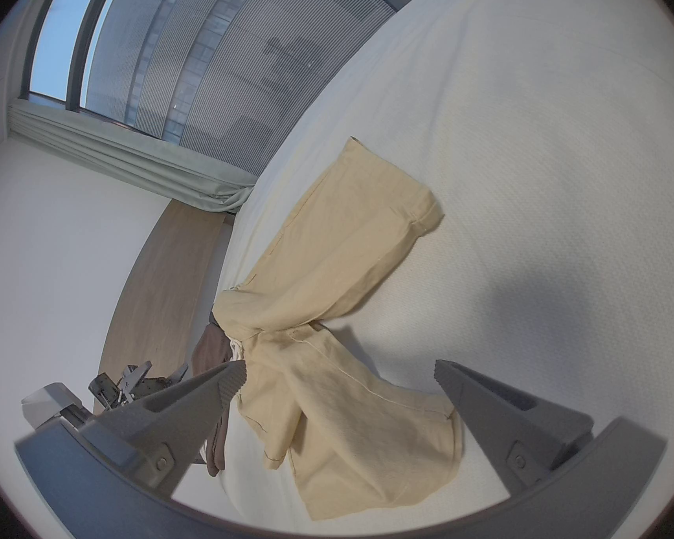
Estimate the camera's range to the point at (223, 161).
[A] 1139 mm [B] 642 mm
A
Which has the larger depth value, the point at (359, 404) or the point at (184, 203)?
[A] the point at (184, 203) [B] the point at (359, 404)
A
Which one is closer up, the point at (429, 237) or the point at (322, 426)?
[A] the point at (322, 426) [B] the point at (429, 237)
A
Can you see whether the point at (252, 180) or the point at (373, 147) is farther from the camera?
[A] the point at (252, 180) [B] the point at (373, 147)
A
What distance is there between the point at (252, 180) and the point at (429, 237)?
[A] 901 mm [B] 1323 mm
B
